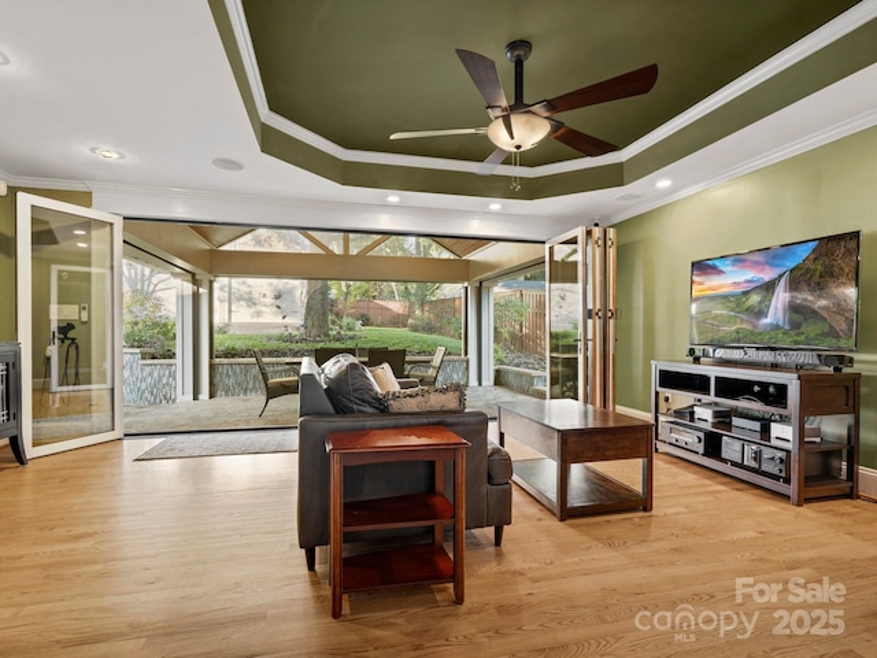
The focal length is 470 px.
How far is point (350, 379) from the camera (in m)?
2.24
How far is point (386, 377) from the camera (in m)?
3.53
